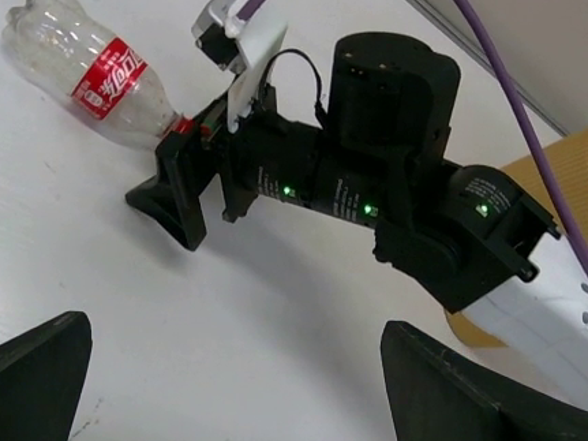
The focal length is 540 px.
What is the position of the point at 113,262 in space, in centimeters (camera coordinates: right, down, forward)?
(-14.4, 3.4, 41.7)

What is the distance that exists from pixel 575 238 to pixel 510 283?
0.192ft

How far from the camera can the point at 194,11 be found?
536 mm

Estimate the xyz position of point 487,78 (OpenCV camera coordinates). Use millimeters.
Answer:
(288, -210, 842)

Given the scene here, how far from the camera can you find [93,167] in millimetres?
429

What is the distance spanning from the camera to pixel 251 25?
1.049ft

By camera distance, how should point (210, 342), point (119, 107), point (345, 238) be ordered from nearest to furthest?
point (119, 107)
point (210, 342)
point (345, 238)

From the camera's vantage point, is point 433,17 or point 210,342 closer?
point 210,342

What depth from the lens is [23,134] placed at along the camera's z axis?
0.40 m

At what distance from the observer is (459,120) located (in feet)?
2.52

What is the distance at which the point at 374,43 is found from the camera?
12.44 inches

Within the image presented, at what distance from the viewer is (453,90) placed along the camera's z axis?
0.32 metres

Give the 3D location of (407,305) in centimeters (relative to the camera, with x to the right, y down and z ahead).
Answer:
(12.7, 9.6, 60.8)

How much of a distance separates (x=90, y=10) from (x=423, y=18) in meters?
0.48

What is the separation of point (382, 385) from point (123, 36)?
42.1cm

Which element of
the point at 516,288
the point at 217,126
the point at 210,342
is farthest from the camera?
the point at 210,342

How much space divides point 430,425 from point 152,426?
345 mm

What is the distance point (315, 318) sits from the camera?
525 mm

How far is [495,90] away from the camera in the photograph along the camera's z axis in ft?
2.77

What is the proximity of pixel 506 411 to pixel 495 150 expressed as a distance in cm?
77.7

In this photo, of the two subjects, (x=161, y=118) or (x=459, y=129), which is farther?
(x=459, y=129)

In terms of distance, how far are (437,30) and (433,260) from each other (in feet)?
1.85

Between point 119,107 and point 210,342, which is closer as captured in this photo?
point 119,107
